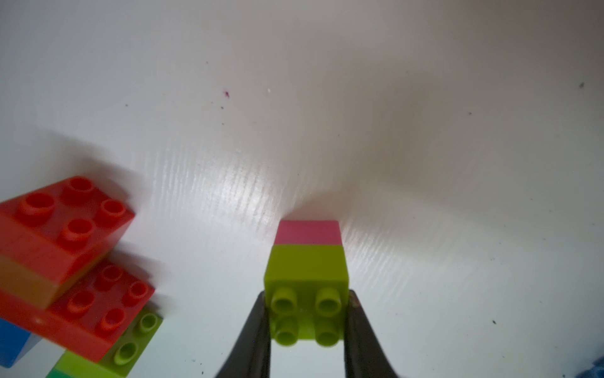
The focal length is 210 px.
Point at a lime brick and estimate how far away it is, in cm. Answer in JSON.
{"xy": [307, 272], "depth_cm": 8.0}
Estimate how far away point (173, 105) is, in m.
0.09
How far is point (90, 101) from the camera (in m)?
0.09
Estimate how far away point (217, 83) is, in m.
0.09
